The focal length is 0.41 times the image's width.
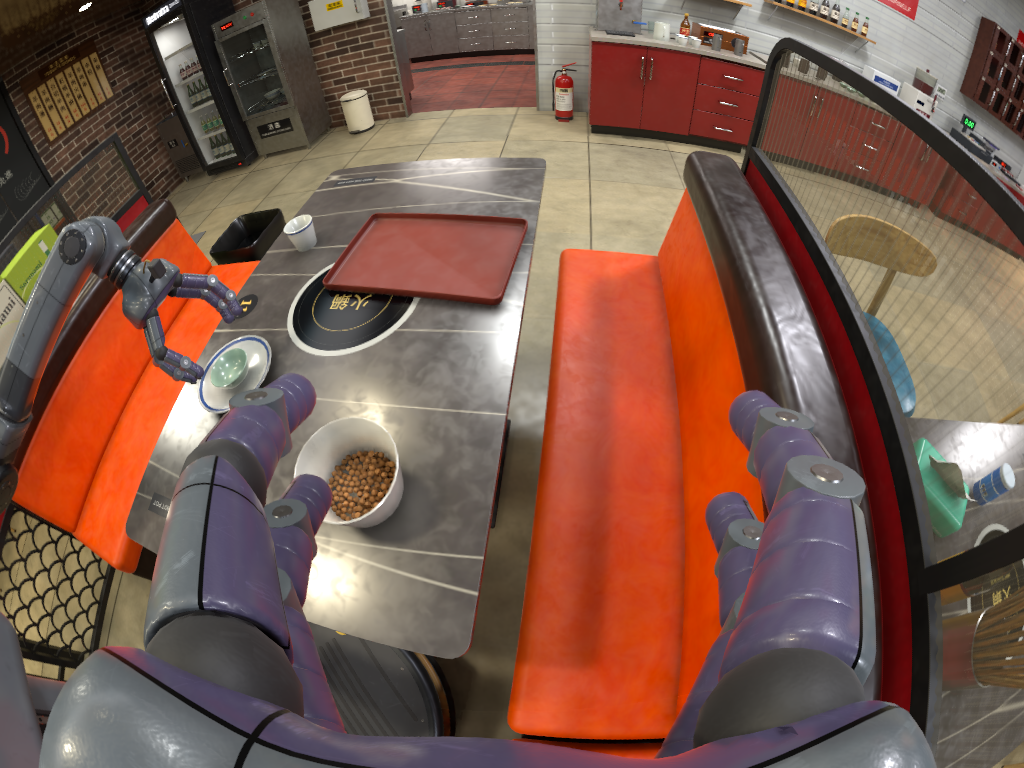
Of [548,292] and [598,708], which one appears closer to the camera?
[598,708]

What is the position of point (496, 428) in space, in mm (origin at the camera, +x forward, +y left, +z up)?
(558, 21, -60)

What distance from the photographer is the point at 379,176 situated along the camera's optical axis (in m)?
1.002

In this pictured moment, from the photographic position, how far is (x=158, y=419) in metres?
0.956

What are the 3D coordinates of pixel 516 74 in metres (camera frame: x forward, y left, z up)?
(3.894, -0.052, 3.573)

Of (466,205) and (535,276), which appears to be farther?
(535,276)

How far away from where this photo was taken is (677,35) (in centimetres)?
199.2

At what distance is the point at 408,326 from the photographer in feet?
2.208

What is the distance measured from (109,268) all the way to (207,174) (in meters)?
4.376

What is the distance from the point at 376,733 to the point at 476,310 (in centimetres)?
94.8

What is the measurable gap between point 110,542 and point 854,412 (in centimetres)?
172.3

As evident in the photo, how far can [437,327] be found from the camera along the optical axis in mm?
667

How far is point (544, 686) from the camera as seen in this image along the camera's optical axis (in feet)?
1.950

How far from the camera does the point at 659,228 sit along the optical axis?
78.57 inches

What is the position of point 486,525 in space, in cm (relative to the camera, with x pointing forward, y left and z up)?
(48.4, 3.1, -17.1)

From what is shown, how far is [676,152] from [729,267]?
253.5 cm

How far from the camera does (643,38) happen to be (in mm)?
2051

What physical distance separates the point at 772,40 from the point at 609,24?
4.624 feet

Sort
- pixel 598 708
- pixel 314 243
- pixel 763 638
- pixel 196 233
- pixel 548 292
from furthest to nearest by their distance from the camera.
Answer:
1. pixel 196 233
2. pixel 548 292
3. pixel 314 243
4. pixel 598 708
5. pixel 763 638

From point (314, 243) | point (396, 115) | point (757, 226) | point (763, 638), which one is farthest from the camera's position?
point (396, 115)

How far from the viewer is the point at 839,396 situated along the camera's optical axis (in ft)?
1.504

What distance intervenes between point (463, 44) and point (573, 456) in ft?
20.288
